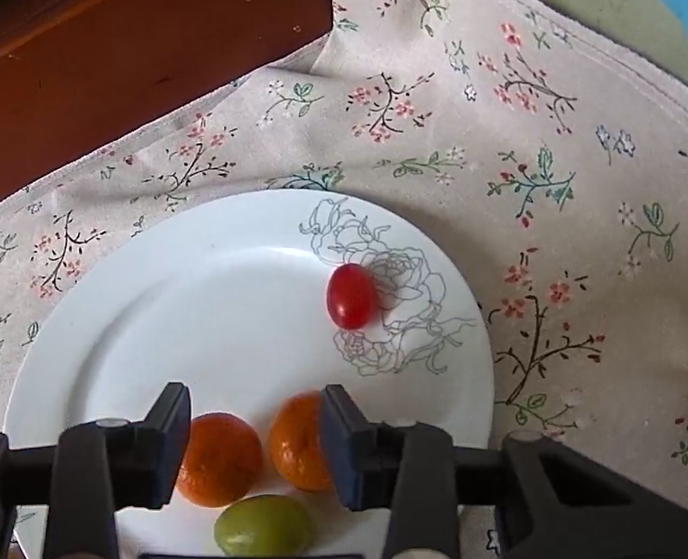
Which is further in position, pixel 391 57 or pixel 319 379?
pixel 391 57

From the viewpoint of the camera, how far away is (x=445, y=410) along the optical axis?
0.19 metres

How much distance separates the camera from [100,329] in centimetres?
25.4

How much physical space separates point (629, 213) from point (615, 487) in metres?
0.16

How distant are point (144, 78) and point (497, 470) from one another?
1.023ft

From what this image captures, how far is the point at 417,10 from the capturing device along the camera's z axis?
28.8cm

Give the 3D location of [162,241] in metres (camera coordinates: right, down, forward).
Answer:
(-0.089, -0.019, 0.274)

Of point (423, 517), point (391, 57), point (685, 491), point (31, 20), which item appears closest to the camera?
point (423, 517)

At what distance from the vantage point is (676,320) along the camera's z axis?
19.1cm

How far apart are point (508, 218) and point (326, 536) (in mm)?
152

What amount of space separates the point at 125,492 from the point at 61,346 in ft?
0.60

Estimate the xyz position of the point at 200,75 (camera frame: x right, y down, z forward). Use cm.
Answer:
(-8.6, -12.5, 33.2)

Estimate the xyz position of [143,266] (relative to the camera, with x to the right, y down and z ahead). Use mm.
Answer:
(-97, -6, 269)

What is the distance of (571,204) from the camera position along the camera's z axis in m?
0.24

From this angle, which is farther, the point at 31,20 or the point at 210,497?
the point at 31,20

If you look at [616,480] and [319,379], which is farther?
[319,379]

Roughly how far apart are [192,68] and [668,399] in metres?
0.31

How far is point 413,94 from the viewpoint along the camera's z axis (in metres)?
0.31

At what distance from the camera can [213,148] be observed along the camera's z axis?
331 millimetres

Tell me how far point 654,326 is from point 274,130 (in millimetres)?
225

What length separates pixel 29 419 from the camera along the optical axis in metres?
0.22

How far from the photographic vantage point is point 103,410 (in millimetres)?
230

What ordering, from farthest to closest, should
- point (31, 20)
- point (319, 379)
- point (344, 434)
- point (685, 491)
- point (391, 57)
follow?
point (391, 57), point (31, 20), point (319, 379), point (685, 491), point (344, 434)
